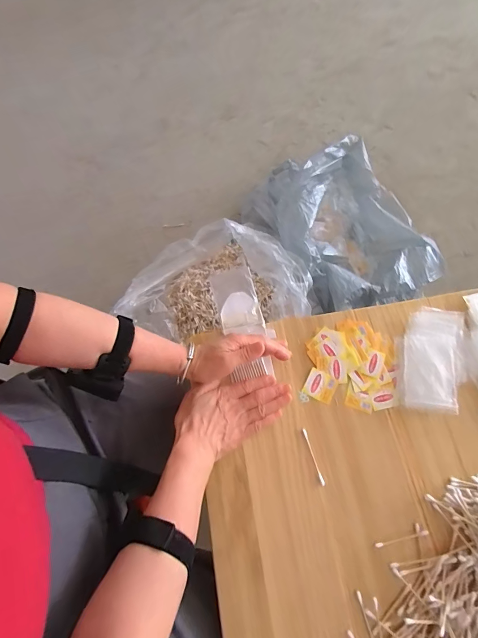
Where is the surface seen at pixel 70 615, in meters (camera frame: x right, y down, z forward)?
(-0.144, 0.251, 0.296)

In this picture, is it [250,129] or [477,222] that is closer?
[477,222]

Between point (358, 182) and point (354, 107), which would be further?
point (354, 107)

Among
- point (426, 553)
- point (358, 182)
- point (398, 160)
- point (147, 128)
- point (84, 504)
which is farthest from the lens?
point (147, 128)

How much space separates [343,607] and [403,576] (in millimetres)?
80

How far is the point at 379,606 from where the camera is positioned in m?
0.404

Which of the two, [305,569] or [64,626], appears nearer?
[64,626]

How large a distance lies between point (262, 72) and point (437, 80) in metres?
0.679

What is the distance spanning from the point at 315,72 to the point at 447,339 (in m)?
1.284

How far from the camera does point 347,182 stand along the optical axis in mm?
1013

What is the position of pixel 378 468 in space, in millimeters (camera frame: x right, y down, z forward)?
(180, 191, 444)

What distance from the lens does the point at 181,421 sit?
410 mm

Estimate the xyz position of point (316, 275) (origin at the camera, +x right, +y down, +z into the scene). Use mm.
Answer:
(202, -119, 857)

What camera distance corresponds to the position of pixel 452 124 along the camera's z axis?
1122 millimetres

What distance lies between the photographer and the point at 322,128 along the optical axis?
1236 mm

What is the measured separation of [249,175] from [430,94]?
0.726 m

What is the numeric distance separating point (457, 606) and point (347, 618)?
122 millimetres

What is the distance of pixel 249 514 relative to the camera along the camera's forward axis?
420 mm

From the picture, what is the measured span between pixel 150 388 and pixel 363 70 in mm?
1546

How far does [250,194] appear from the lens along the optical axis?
1107mm

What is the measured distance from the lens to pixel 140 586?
0.295m

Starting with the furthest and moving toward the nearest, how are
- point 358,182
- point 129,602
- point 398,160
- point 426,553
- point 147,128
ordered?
1. point 147,128
2. point 398,160
3. point 358,182
4. point 426,553
5. point 129,602

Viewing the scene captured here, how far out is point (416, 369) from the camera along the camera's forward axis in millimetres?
469
